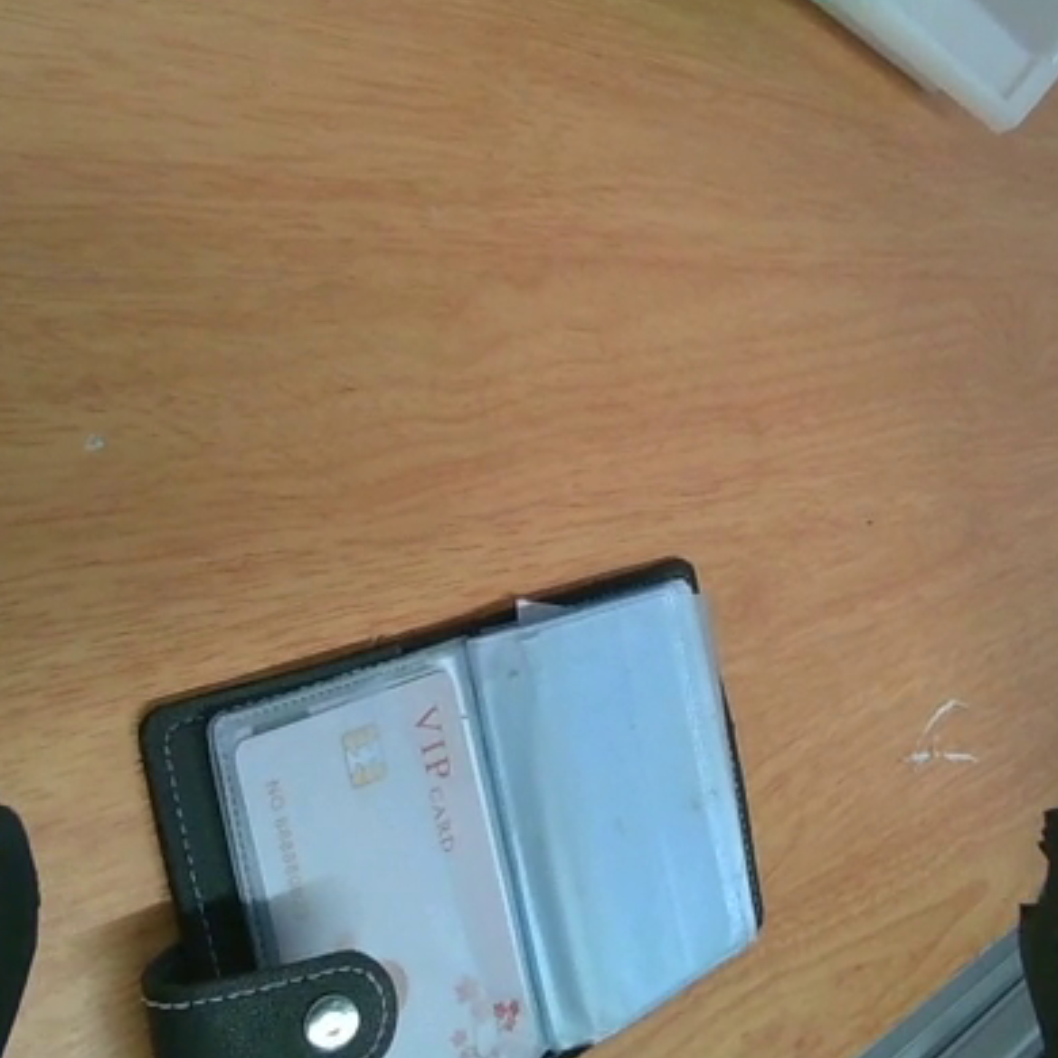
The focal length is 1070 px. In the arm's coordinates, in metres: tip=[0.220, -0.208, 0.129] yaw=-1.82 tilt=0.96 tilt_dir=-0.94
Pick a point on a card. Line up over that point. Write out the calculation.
Card: pixel (362, 815)
Going straight down, the gripper lands at: (64, 802)
Error right in the image ≈ 0.055 m
Error up in the image ≈ -0.002 m
Image right, in the arm's axes = (cos(yaw), sin(yaw)) = (cos(-1.82), sin(-1.82)) = (-0.247, -0.969)
Image up, in the arm's axes = (-sin(yaw), cos(yaw)) = (0.969, -0.247)
Move = error right × image right + error up × image up = 0.055 × (-0.247, -0.969) + (-0.002) × (0.969, -0.247) = (-0.016, -0.053) m
New position = tip + move = (0.220, -0.208) + (-0.016, -0.053) = (0.204, -0.261) m
Length of the move = √((-0.016)² + (-0.053)²) = 0.055 m
Lined up before moving (within 0.02 m)? 0.055 ≥ 0.02, so no
